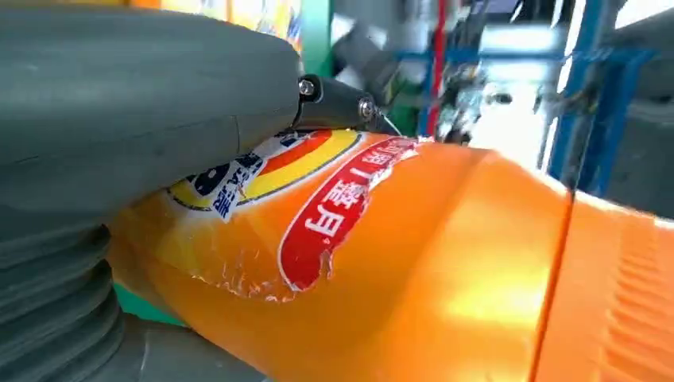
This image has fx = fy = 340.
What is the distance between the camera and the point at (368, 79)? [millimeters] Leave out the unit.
858
